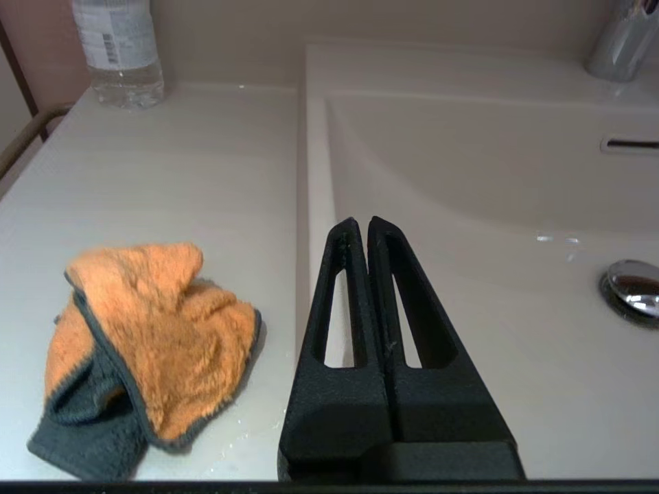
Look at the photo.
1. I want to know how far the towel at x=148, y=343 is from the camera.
The depth is 7.2 inches.
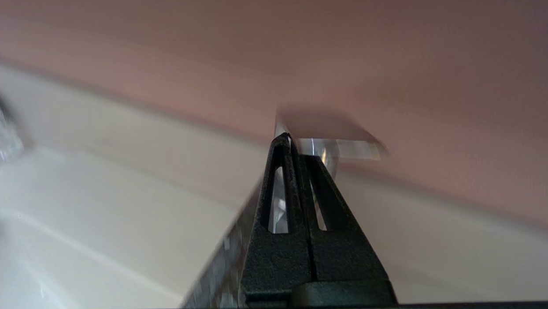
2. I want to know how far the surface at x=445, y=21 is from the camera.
The depth is 5.7 inches.
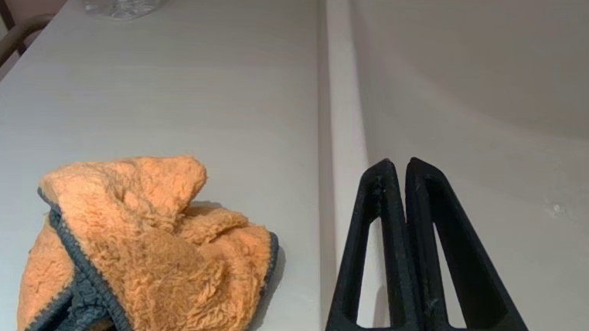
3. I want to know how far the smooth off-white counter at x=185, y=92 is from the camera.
The depth is 14.7 inches.
